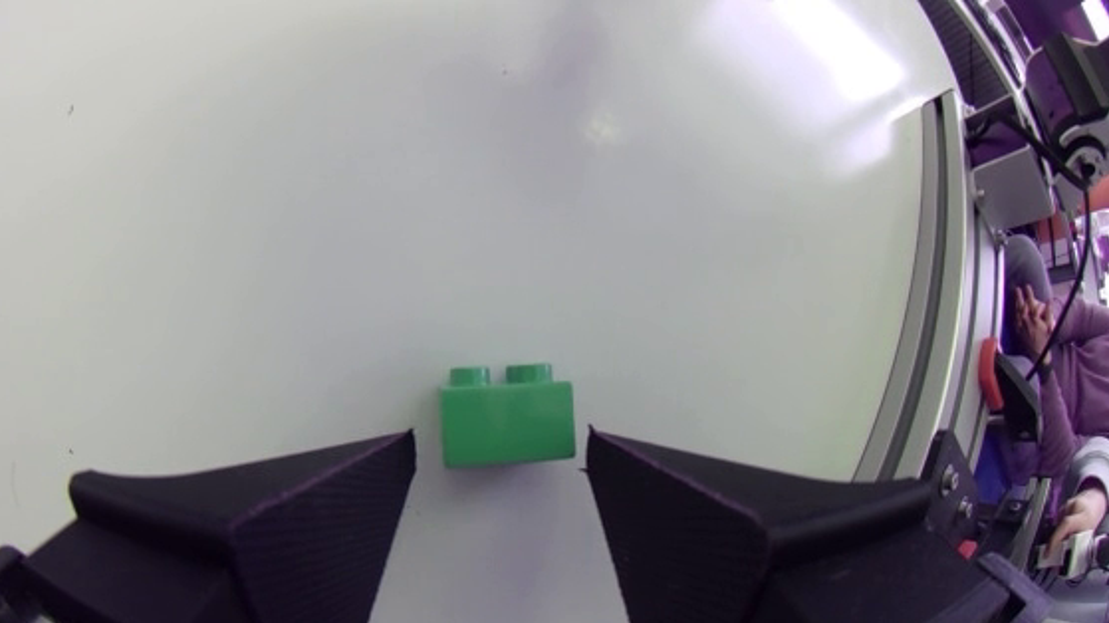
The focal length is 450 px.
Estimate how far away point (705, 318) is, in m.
0.15
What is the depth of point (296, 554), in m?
0.06
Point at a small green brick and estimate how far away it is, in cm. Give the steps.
Pixel: (508, 415)
Edges: (441, 419), (572, 411)
Span in pixels = √((572 − 441)² + (419 − 411)²) = 131 px
Real span ≈ 3.1 cm
Depth = focal length × real span / span in pixels = 450 × 3.1 / 131 = 10.6 cm
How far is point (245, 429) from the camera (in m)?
0.12
